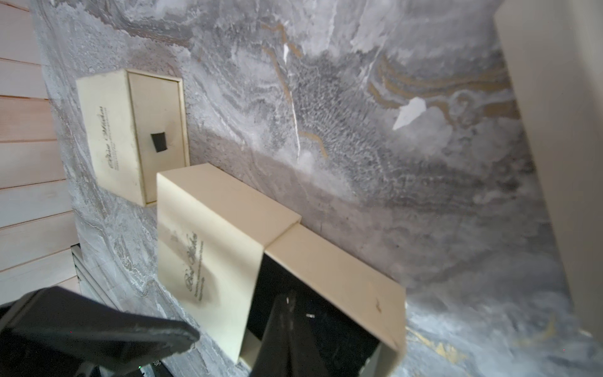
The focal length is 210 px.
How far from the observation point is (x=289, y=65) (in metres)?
0.103

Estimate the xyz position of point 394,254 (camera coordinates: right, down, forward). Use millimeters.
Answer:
(47, 29, 95)

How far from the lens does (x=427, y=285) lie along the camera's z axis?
0.296ft

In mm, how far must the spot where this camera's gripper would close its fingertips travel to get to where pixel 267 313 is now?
19

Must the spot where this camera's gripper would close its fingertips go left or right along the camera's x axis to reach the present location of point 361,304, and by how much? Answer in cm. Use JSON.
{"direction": "right", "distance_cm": 2.6}

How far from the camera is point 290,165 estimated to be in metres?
0.114

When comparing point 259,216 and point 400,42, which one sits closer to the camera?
point 400,42

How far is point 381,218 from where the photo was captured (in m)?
0.095

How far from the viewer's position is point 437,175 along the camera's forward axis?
0.263ft

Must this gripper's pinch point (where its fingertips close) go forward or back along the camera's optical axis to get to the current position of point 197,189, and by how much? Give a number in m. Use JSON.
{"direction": "forward", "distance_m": 0.017}

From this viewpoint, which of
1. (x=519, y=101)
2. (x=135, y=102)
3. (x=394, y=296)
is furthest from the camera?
(x=135, y=102)

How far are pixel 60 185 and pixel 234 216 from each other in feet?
1.677

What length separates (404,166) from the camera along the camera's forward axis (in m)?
0.086

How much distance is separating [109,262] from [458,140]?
1.434ft

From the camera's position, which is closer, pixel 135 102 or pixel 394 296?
pixel 394 296

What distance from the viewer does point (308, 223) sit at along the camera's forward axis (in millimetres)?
116

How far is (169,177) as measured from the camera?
115 millimetres

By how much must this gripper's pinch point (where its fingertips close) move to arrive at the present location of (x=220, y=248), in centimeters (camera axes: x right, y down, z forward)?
(-3.4, -2.3, 0.6)

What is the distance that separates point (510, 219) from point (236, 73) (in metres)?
0.136

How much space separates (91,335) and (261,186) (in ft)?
0.338

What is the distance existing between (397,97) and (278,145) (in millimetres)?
60

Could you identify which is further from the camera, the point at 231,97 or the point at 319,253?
the point at 231,97

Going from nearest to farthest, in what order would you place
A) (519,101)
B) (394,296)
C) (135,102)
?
(519,101), (394,296), (135,102)

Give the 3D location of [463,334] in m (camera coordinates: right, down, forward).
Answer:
(0.072, 0.057, 0.087)

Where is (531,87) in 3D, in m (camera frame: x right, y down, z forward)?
(0.073, -0.028, 0.063)

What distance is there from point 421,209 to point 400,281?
3.4 centimetres

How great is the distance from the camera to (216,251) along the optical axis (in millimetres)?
103
